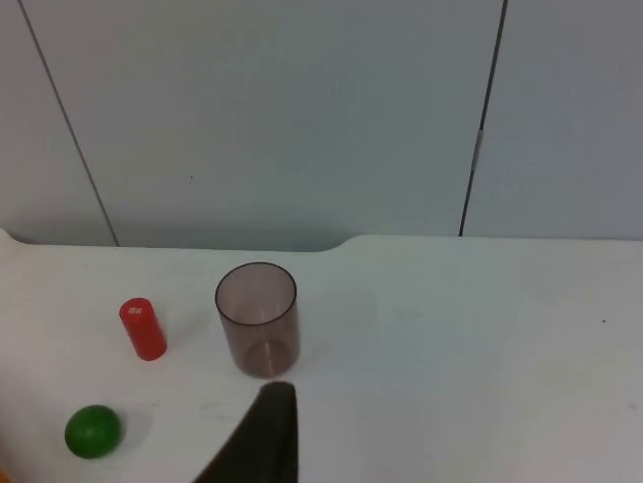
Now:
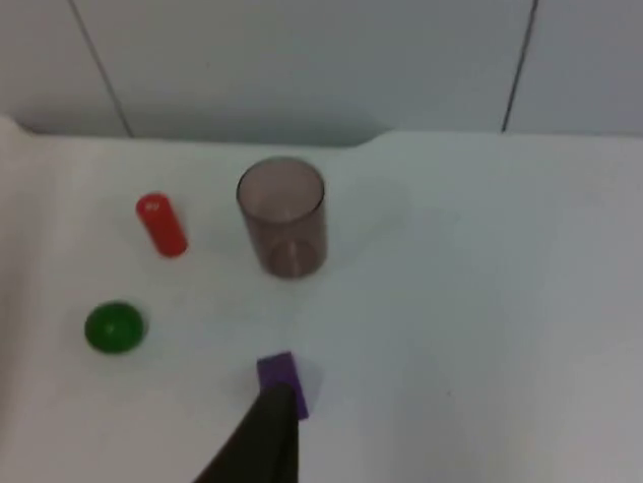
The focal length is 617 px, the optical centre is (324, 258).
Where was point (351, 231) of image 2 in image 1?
[324, 330]
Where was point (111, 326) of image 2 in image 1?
[90, 431]
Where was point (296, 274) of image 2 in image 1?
[271, 372]
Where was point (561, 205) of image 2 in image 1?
[516, 302]
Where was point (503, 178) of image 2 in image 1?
[462, 278]
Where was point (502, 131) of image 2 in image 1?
[458, 236]
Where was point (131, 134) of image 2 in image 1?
[117, 243]
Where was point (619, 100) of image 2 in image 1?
[561, 206]
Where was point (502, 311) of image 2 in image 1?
[467, 404]
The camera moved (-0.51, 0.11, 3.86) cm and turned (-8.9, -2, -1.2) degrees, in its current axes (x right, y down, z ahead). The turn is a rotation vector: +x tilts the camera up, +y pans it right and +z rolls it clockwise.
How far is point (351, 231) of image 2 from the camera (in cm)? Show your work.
Same point in image 1: (324, 330)
Lens distortion: small
Without the rotation = (324, 330) rotated by (8.9, 2, 1.2) degrees = (345, 234)
Shift in x = 345 - 351 = -6 px, too small to triangulate
Depth by eye ≈ 58.1 cm
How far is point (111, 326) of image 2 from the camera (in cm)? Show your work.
Same point in image 1: (90, 431)
Lens distortion: small
Without the rotation = (90, 431) rotated by (8.9, 2, 1.2) degrees = (118, 325)
Shift in x = 118 - 111 = 7 px, too small to triangulate
Depth by eye ≈ 48.8 cm
